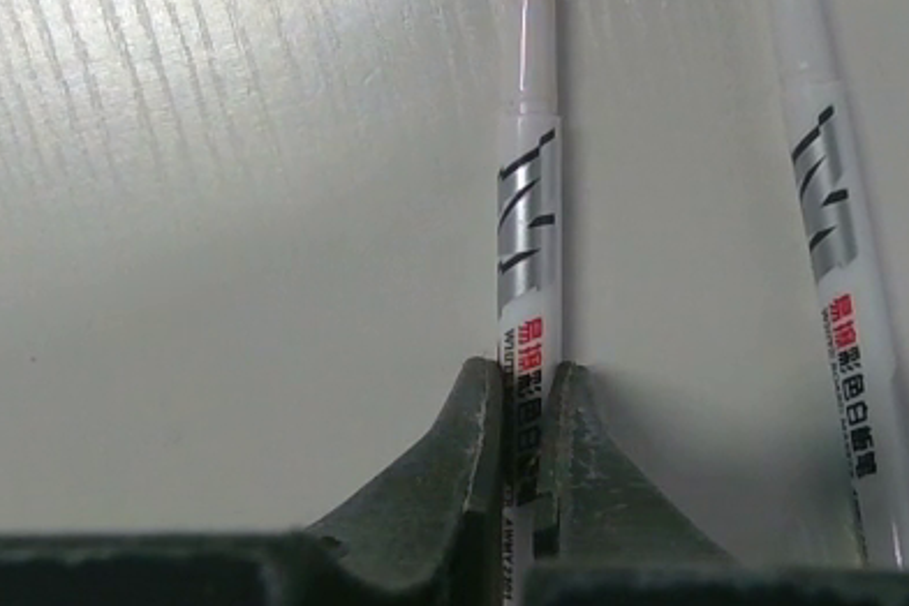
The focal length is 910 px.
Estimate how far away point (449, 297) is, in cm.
14.8
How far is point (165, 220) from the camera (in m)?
0.146
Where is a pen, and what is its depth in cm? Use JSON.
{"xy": [817, 123], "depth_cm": 14.4}
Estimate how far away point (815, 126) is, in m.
0.144
